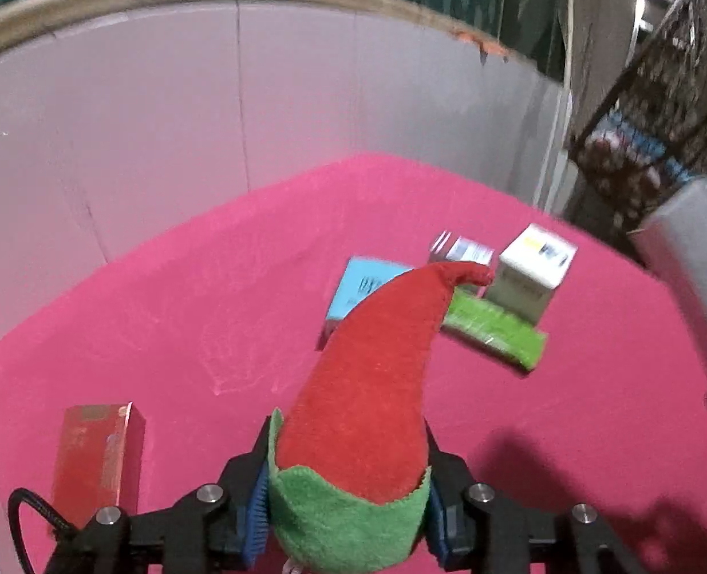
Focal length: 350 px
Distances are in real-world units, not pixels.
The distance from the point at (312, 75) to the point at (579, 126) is 1.839 m.
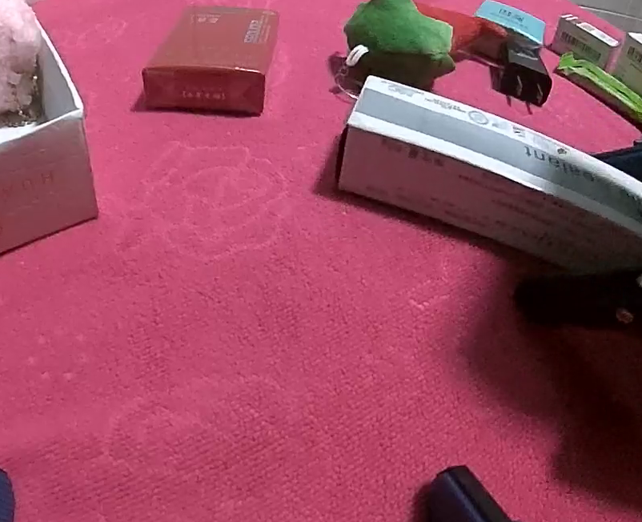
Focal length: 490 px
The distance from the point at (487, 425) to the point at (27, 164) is 0.150 m.
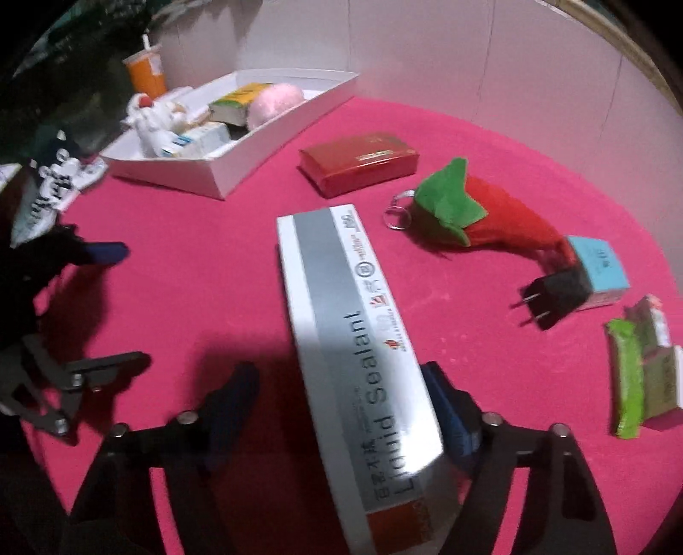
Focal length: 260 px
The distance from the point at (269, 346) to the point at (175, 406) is 0.063 m.
